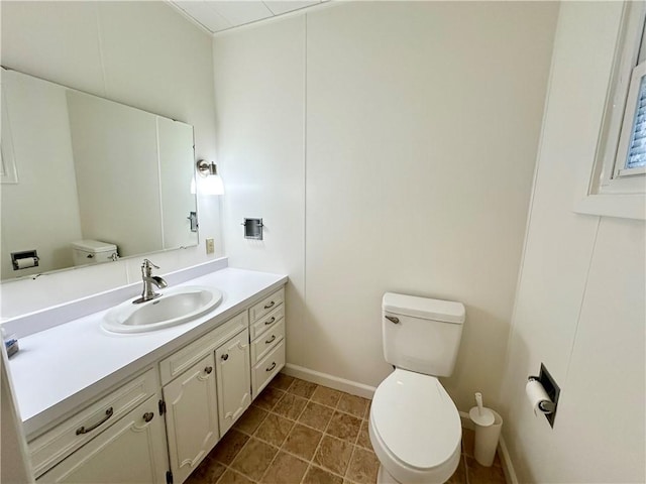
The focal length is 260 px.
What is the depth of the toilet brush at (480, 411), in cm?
141.3
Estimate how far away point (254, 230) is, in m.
1.937
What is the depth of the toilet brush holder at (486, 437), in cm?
139.3
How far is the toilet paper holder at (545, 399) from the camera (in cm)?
99.0
